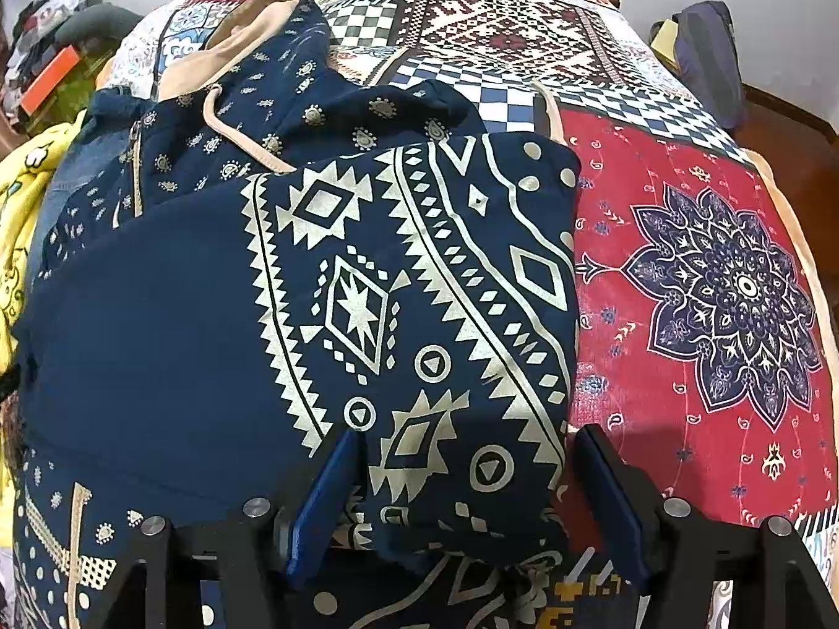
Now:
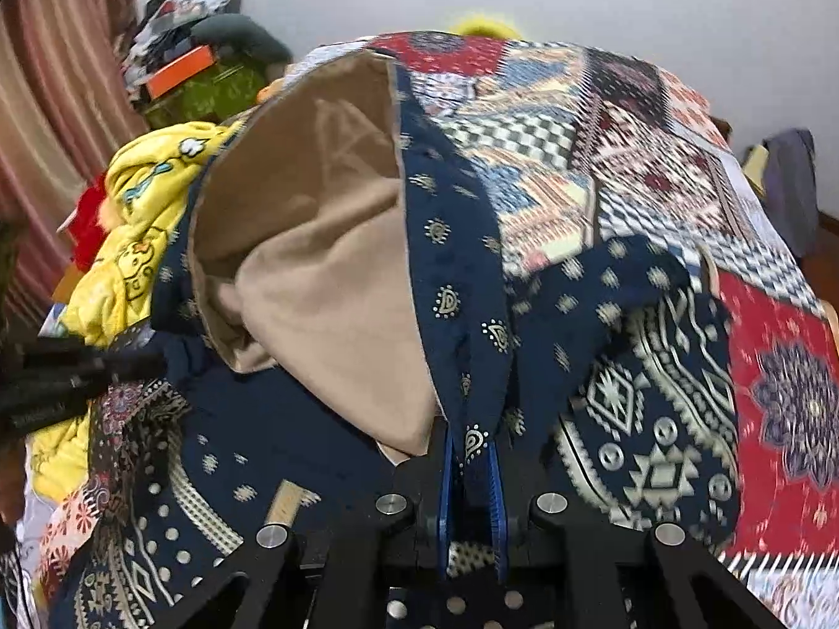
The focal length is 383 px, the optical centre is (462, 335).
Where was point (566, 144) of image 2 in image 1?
[386, 23]
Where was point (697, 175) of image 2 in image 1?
[563, 29]
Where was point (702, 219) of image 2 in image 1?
[565, 69]
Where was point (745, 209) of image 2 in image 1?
[631, 58]
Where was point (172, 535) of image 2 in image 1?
[34, 554]
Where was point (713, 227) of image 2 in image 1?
[580, 76]
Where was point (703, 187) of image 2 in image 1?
[571, 38]
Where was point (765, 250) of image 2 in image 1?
[657, 95]
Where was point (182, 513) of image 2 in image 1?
[35, 531]
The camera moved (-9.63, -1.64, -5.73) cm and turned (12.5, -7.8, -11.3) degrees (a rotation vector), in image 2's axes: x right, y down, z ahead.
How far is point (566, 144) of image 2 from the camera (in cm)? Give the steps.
Match in image 1: (386, 23)
Lens distortion: too large to triangulate
Estimated depth ≈ 38.7 cm
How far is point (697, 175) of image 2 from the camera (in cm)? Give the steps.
Match in image 1: (563, 29)
Lens distortion: too large to triangulate
Estimated depth ≈ 38.5 cm
